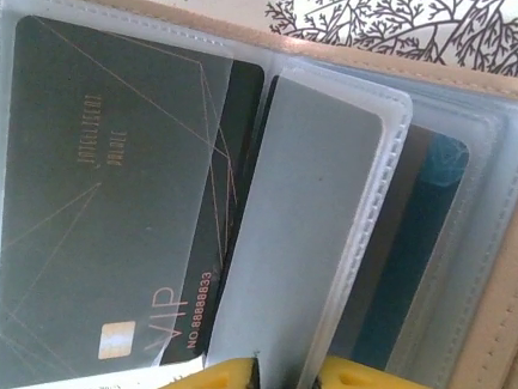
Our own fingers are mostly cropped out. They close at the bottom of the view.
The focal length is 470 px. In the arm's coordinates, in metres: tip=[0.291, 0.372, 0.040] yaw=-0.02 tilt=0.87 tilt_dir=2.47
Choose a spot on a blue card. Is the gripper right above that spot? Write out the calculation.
Blue card: at (424, 236)
Where the gripper would land: (283, 377)
Offset right in the image ~ 0.021 m
Offset up in the image ~ 0.028 m
Image right, in the arm's axes = (cos(yaw), sin(yaw)) = (cos(-0.02), sin(-0.02)) = (1.000, -0.020)
Image up, in the arm's axes = (-sin(yaw), cos(yaw)) = (0.020, 1.000)
Move = offset right * image right + offset up * image up = 0.021 * (1.000, -0.020) + 0.028 * (0.020, 1.000) = (0.022, 0.028) m
Target = tip + move = (0.291, 0.372) + (0.022, 0.028) = (0.313, 0.400) m
Distance to move = sqrt(0.022**2 + 0.028**2) = 0.036 m
Lined up (within 0.02 m)? 0.036 >= 0.02, so no
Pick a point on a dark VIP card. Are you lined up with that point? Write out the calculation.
Dark VIP card: at (95, 200)
Where the gripper would land: (283, 377)
Offset right in the image ~ -0.032 m
Offset up in the image ~ 0.036 m
Image right, in the arm's axes = (cos(yaw), sin(yaw)) = (cos(-0.02), sin(-0.02)) = (1.000, -0.020)
Image up, in the arm's axes = (-sin(yaw), cos(yaw)) = (0.020, 1.000)
Move = offset right * image right + offset up * image up = -0.032 * (1.000, -0.020) + 0.036 * (0.020, 1.000) = (-0.031, 0.037) m
Target = tip + move = (0.291, 0.372) + (-0.031, 0.037) = (0.260, 0.409) m
Distance to move = sqrt((-0.031)**2 + 0.037**2) = 0.048 m
Lined up (within 0.02 m)? 0.048 >= 0.02, so no
